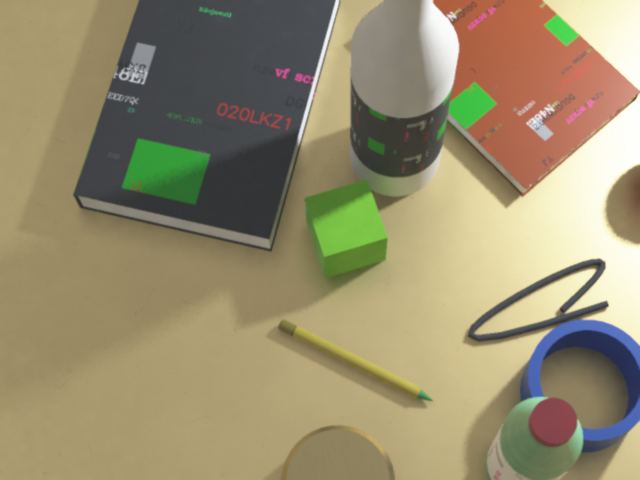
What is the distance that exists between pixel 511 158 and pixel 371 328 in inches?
7.22

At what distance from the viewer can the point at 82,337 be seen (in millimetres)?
1026

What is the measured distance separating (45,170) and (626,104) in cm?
49.5

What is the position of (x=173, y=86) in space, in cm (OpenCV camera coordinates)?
(-12.3, -12.8, 106.9)

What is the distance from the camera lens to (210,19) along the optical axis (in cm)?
109.1

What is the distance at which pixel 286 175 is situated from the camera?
103.9 cm

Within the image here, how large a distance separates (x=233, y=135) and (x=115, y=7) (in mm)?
180

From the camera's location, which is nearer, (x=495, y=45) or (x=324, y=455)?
(x=324, y=455)

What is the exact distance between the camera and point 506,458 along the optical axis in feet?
2.890

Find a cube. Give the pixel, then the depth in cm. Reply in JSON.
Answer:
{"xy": [346, 228], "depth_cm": 99.9}

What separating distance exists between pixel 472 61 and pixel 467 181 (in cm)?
10.5

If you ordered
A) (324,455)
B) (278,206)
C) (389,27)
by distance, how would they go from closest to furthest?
1. (389,27)
2. (324,455)
3. (278,206)

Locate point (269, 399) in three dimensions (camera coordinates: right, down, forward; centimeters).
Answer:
(-4.0, 12.6, 100.6)

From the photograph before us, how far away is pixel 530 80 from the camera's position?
107.9 centimetres

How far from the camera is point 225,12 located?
1093 millimetres

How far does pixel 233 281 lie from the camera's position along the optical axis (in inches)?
40.96

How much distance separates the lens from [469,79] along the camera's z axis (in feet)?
3.546

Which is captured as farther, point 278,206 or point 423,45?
point 278,206
